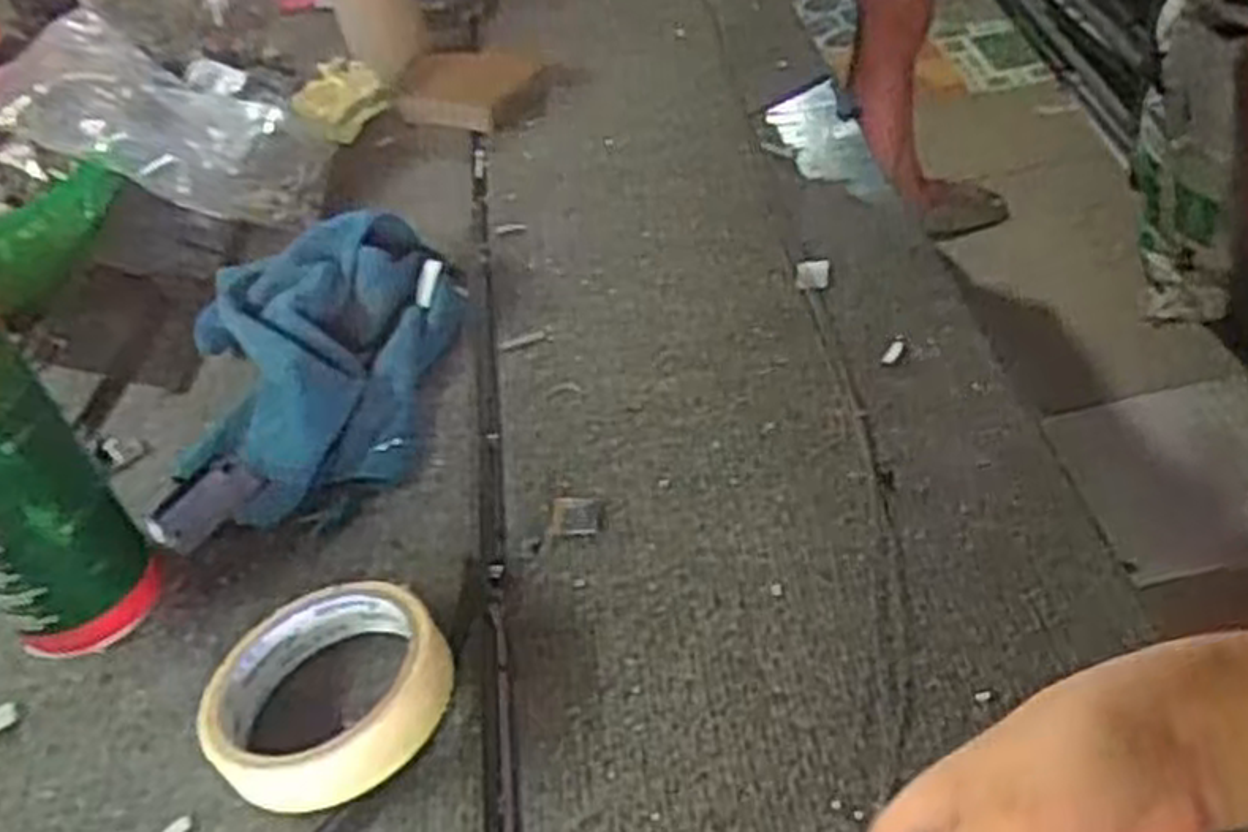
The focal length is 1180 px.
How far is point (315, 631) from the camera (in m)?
0.447
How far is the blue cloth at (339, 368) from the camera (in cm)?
61.8
